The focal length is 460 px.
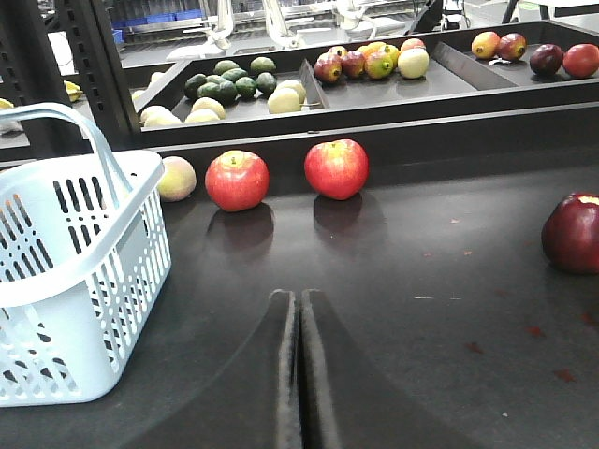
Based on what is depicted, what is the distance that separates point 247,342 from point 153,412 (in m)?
0.375

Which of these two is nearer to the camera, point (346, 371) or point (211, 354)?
point (346, 371)

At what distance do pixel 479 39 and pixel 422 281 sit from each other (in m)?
1.115

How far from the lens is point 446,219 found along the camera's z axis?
2.105ft

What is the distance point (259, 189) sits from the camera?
0.708 meters

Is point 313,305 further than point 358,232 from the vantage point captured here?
No

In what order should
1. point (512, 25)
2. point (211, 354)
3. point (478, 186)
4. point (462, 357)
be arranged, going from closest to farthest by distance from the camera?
point (462, 357)
point (211, 354)
point (478, 186)
point (512, 25)

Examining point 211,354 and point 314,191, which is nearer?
point 211,354

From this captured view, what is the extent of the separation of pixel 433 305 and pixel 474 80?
34.84 inches

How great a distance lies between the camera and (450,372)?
0.412 metres

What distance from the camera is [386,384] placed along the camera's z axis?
0.075 metres

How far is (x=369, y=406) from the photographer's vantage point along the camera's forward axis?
2.68 inches

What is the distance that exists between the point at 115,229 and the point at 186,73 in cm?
116.0

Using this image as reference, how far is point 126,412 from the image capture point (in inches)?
16.33

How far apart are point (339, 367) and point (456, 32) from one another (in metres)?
1.609

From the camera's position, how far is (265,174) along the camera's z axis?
715 mm

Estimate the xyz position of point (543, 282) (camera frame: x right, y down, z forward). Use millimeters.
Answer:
(264, 78, 501)

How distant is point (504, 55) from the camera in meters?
1.341

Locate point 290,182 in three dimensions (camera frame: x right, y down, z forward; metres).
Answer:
(-0.011, -0.048, 0.807)

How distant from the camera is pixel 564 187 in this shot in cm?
68.2

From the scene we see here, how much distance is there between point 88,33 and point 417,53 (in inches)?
34.01

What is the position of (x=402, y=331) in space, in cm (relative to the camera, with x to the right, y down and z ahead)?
(10.5, 12.1, 46.1)

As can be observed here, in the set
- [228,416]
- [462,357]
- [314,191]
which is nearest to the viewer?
[228,416]
